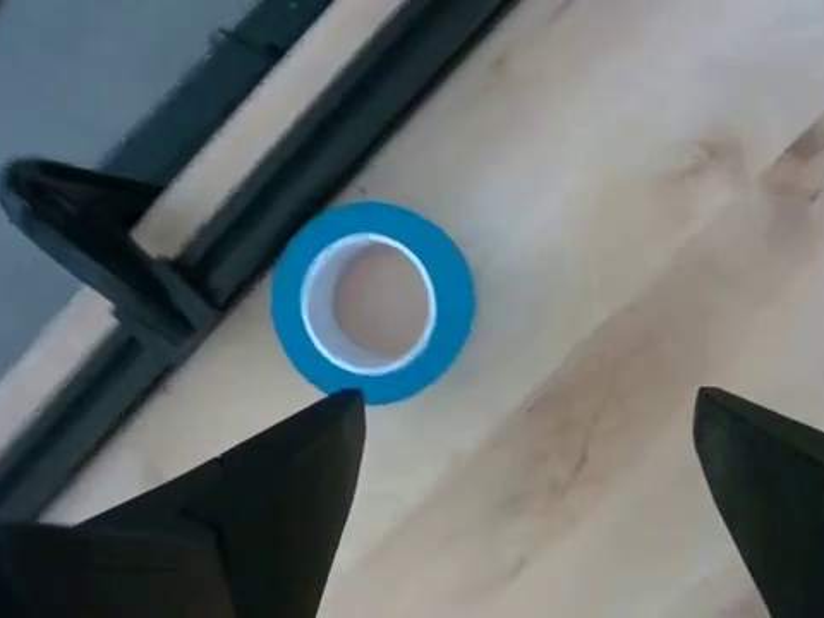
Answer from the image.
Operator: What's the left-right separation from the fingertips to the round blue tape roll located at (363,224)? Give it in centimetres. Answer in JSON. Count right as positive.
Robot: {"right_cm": -4.5}
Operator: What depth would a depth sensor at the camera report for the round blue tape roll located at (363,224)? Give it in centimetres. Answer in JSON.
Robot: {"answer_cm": 16.3}
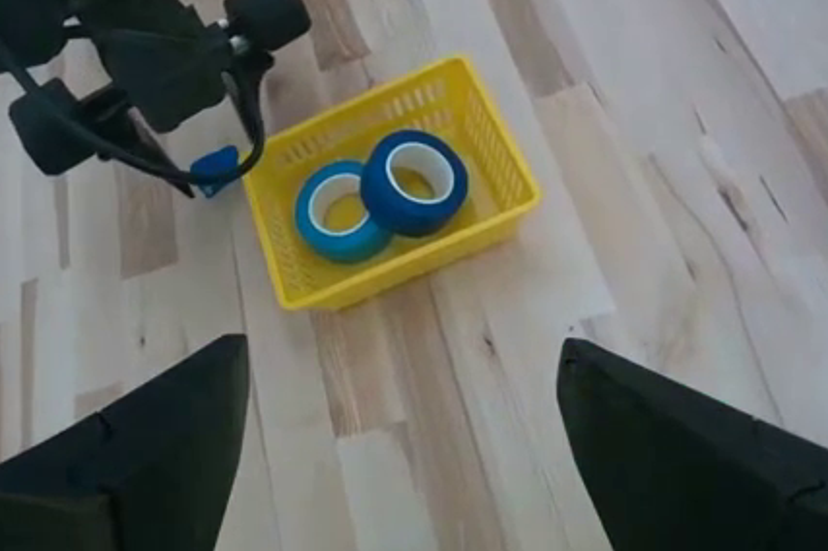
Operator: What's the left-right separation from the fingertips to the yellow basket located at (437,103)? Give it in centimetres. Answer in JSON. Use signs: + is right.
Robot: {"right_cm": 4.7}
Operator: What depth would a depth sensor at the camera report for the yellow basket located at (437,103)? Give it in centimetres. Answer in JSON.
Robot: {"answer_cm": 39.7}
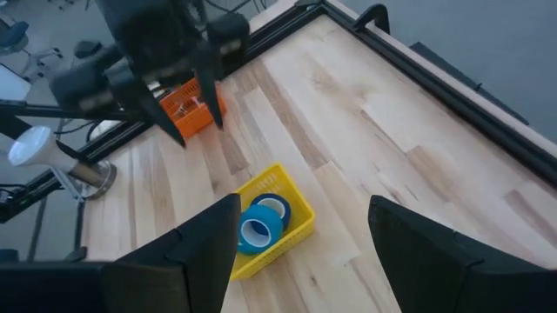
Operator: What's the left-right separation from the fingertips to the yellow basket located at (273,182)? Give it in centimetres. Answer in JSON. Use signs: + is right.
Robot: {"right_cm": -1.9}
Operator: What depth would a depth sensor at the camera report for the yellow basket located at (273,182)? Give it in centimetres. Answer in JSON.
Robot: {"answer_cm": 44.5}
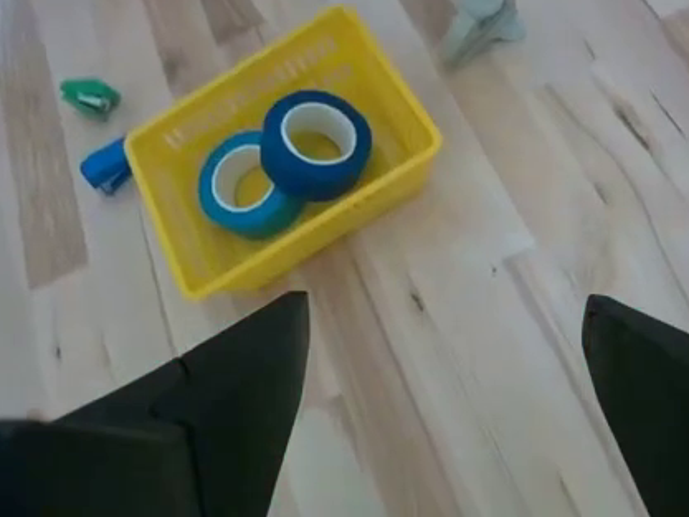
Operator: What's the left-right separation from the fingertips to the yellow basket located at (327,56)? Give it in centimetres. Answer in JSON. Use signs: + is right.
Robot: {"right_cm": -5.3}
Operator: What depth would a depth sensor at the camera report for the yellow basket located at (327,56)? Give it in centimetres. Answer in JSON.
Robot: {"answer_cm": 32.3}
